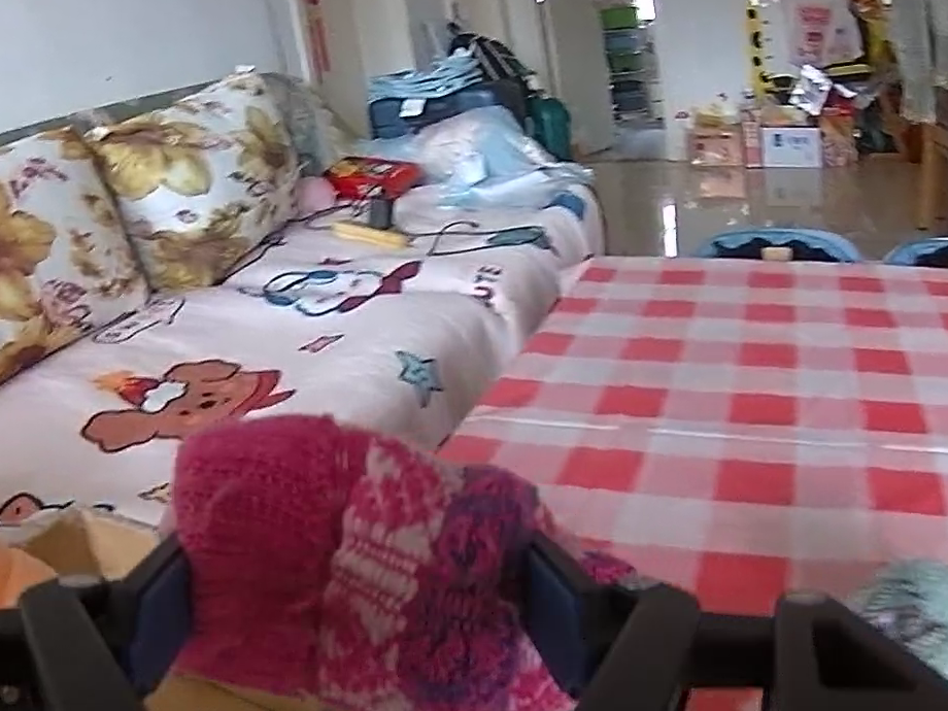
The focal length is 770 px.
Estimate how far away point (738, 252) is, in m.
0.904
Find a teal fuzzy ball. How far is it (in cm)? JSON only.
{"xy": [942, 612], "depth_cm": 24.4}
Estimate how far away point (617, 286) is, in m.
0.823
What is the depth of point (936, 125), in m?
1.767
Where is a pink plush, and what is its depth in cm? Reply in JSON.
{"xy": [358, 570], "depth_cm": 11.4}
